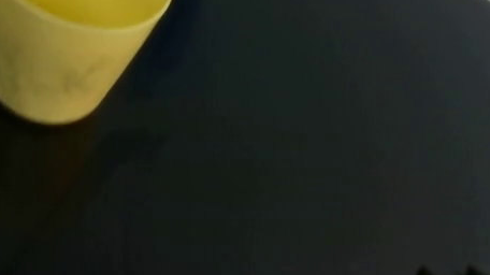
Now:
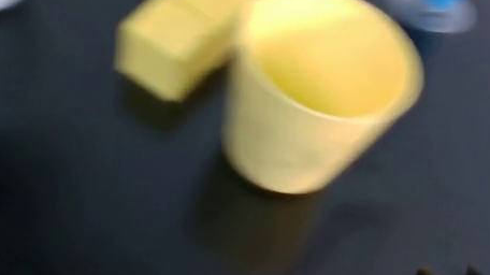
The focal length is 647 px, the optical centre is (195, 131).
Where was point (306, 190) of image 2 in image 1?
[72, 119]
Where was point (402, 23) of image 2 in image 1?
out of view
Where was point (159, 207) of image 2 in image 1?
out of view
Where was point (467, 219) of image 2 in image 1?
[236, 140]
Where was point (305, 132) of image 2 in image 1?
[59, 47]
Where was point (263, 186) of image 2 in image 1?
[27, 118]
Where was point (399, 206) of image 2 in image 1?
[171, 132]
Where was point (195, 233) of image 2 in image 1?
out of view
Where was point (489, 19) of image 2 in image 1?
out of view
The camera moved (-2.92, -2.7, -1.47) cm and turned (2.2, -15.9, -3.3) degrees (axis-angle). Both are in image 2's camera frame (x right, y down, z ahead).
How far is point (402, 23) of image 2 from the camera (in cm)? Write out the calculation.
Same point in image 1: out of view, so can't triangulate
Depth by eye ≈ 47.0 cm
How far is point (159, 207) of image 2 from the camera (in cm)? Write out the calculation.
Same point in image 1: out of view, so can't triangulate
Depth by eye ≈ 35.1 cm
